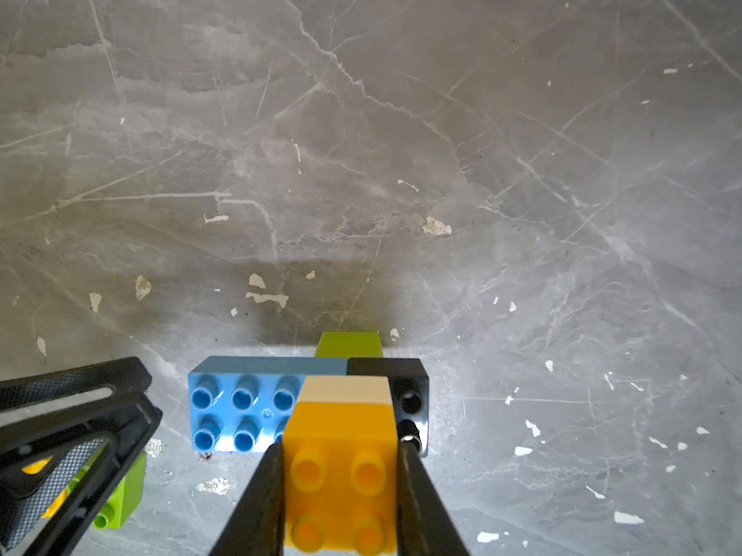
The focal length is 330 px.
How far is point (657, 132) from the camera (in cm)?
16.8
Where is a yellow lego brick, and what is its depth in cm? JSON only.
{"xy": [339, 439], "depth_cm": 8.1}
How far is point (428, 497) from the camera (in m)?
0.072
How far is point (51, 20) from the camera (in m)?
0.178
